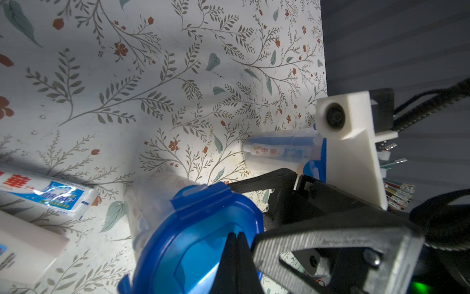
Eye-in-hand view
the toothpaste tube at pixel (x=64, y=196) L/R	left
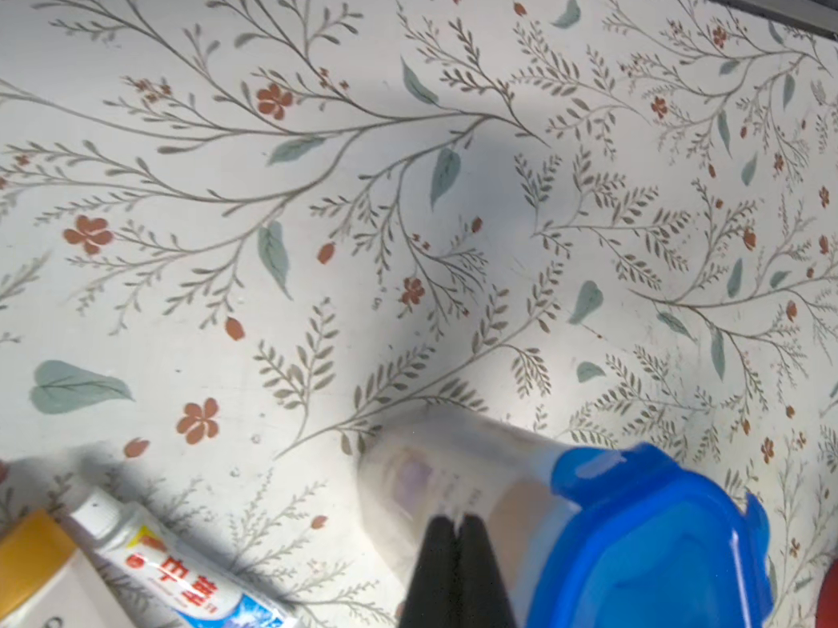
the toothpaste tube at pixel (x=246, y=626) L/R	left
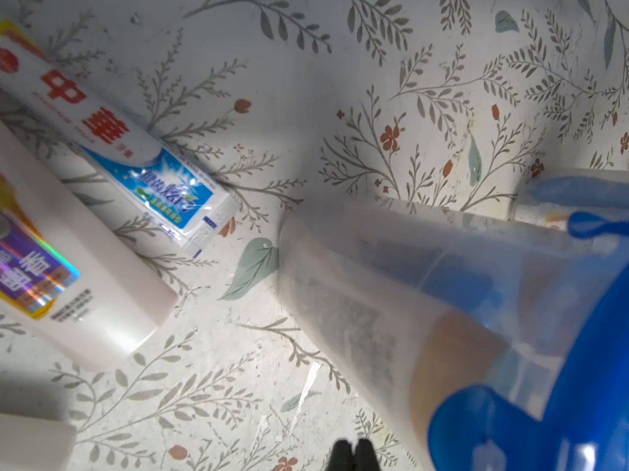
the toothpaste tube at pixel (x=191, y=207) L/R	left
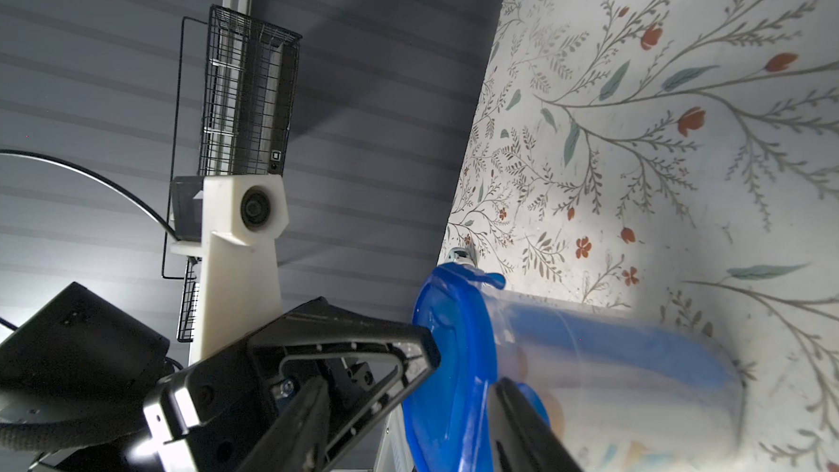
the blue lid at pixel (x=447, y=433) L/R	right
